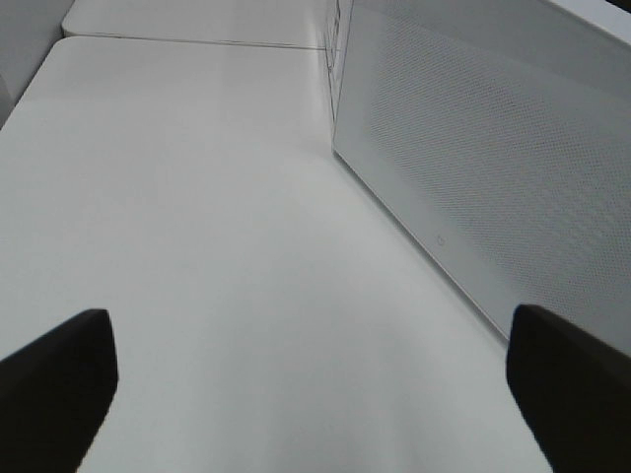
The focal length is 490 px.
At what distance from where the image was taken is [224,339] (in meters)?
0.37

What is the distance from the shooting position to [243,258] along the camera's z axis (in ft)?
1.39

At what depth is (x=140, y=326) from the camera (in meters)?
0.37

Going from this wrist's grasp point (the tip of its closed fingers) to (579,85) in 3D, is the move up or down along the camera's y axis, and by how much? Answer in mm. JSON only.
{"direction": "up", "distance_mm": 101}

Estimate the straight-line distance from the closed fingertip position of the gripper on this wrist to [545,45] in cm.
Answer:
23.5

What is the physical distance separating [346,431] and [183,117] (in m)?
0.38

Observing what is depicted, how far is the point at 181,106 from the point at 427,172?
12.41 inches

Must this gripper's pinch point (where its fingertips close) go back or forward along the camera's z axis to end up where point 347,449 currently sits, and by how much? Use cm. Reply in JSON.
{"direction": "forward", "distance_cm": 19.9}

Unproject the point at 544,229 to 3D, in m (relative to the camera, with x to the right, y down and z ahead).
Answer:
(0.148, 0.009, 0.314)

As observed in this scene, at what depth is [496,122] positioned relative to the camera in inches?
12.61

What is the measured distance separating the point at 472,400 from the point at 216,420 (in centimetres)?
18.0

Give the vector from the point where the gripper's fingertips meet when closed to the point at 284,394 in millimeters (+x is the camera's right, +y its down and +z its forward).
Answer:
(-20, 94, 222)

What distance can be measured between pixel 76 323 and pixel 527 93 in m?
0.28

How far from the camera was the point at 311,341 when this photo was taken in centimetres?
37.3

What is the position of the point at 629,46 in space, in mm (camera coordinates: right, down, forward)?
(151, -81, 235)

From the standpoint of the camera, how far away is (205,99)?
0.58 m

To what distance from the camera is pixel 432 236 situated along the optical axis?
429mm

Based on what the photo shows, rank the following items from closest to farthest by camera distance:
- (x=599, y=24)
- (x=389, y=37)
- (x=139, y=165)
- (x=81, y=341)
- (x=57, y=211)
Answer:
1. (x=81, y=341)
2. (x=599, y=24)
3. (x=389, y=37)
4. (x=57, y=211)
5. (x=139, y=165)

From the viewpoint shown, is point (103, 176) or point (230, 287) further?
point (103, 176)

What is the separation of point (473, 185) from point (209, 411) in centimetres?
24.5

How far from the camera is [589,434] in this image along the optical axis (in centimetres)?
9.2

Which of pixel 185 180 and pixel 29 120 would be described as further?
pixel 29 120

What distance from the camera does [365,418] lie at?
0.34 metres

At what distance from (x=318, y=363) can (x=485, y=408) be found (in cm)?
12.1

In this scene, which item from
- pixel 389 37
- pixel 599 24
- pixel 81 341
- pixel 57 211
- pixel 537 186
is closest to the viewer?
pixel 81 341

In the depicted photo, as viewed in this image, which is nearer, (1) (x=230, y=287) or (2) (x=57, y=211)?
(1) (x=230, y=287)

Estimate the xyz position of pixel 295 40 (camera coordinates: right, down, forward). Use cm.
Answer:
(-2.6, -24.7, 69.3)
